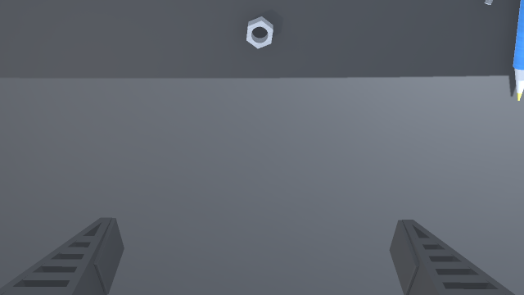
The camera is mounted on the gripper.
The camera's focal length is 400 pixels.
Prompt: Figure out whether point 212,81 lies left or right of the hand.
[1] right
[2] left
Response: 2

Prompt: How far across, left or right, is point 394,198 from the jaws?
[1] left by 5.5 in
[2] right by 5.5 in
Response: 2

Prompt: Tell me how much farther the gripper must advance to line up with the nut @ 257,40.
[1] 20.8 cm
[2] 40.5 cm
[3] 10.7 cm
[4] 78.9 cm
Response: 1

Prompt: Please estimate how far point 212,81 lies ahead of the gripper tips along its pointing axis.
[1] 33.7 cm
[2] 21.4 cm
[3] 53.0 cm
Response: 2

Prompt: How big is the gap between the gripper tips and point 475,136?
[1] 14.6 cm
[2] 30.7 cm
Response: 2

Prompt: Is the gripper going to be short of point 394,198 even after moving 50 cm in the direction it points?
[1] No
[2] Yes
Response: 1

